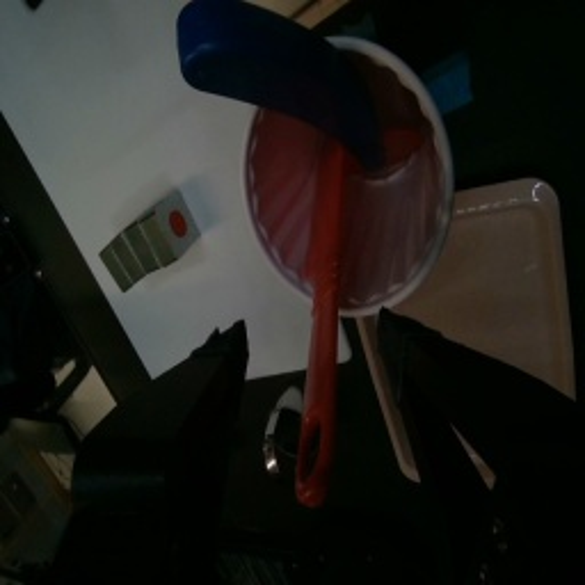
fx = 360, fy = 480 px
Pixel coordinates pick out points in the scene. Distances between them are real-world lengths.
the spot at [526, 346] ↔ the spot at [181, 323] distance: 331 millimeters.
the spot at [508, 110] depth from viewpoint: 212 millimeters.
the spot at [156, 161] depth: 318 millimeters.
